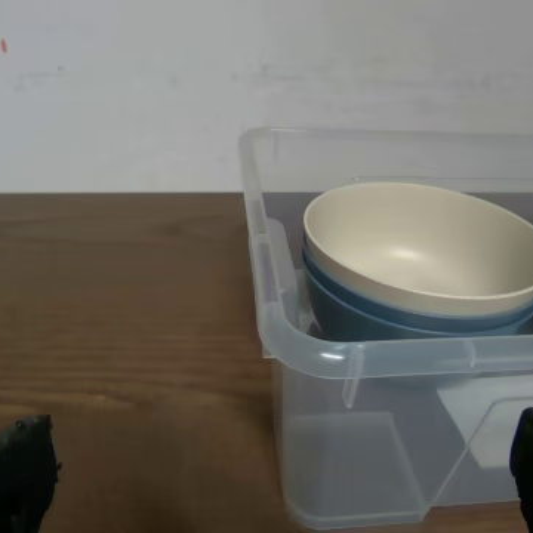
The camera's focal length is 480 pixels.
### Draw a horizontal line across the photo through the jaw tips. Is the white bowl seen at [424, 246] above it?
Yes

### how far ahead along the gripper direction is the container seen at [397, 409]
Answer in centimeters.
Approx. 8 centimeters

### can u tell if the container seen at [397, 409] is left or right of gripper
Right

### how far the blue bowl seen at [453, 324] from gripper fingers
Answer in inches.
Approx. 8 inches

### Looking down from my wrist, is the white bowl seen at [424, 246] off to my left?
No

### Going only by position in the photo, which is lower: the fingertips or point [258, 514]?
Point [258, 514]

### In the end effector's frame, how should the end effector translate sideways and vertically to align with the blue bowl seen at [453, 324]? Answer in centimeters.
10 centimeters right, then 8 centimeters down

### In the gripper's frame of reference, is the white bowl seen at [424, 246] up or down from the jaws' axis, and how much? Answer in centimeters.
9 centimeters down

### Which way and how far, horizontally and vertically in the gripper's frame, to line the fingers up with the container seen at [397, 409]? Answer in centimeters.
5 centimeters right, then 6 centimeters down

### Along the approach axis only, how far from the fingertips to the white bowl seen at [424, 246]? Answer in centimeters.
Approx. 29 centimeters

